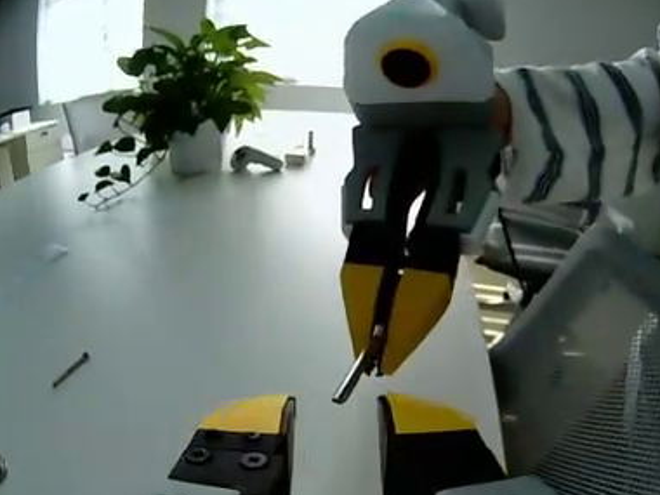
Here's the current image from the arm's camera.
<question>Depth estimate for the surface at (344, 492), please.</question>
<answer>Roughly 20.2 cm from the viewpoint.</answer>
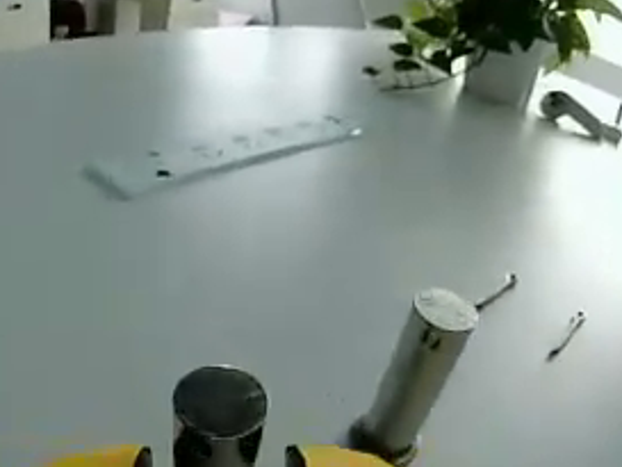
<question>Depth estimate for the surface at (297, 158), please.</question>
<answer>Roughly 38.4 cm from the viewpoint.</answer>
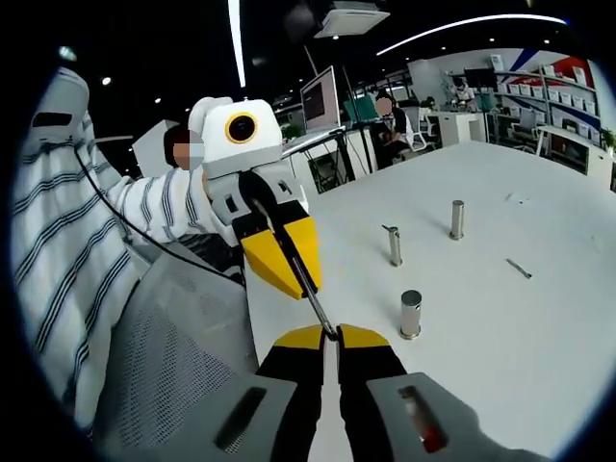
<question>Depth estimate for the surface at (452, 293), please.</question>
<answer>Roughly 21.6 cm from the viewpoint.</answer>
